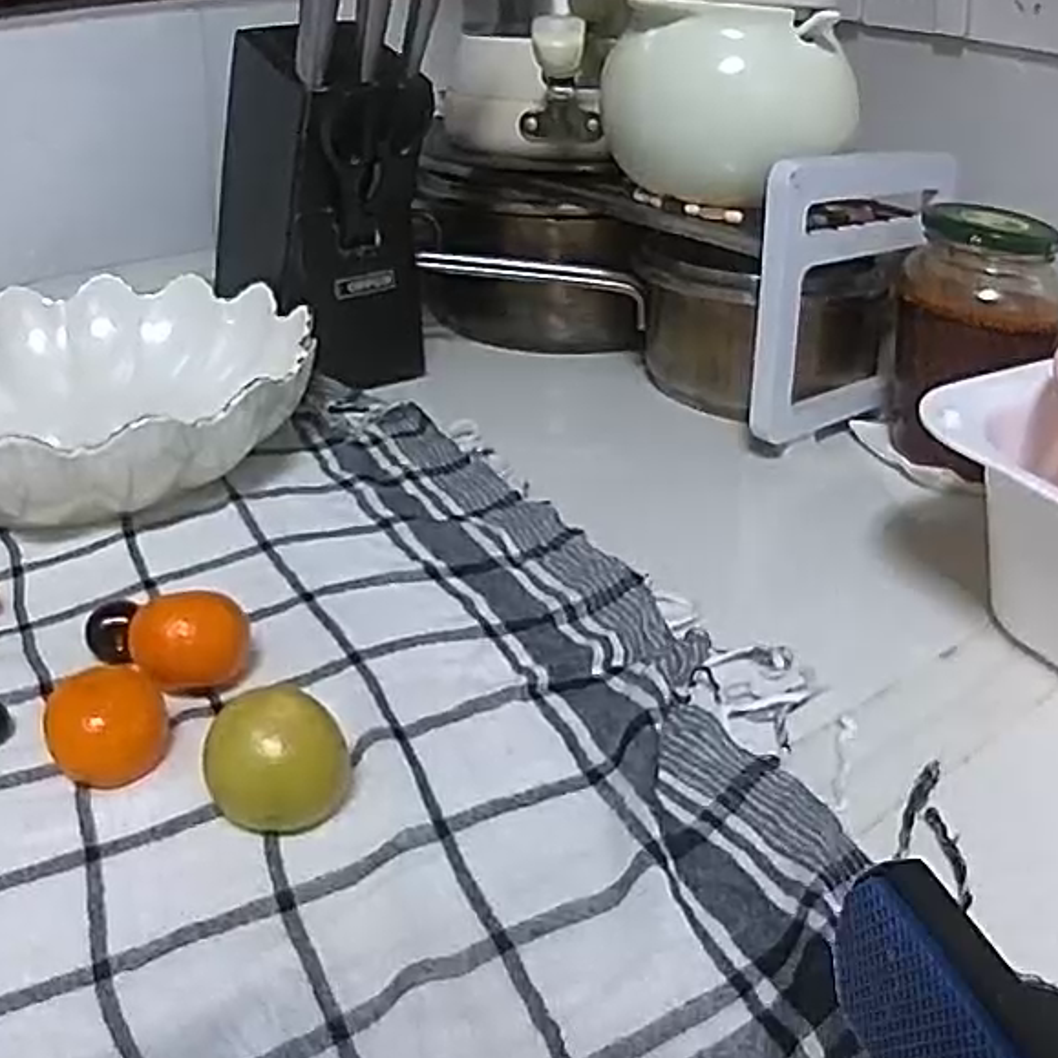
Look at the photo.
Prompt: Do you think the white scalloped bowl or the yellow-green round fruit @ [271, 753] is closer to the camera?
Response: the yellow-green round fruit

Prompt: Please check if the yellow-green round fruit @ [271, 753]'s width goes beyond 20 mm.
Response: yes

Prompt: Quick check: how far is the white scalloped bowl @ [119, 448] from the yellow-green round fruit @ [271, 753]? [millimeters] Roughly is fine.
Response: about 206 mm

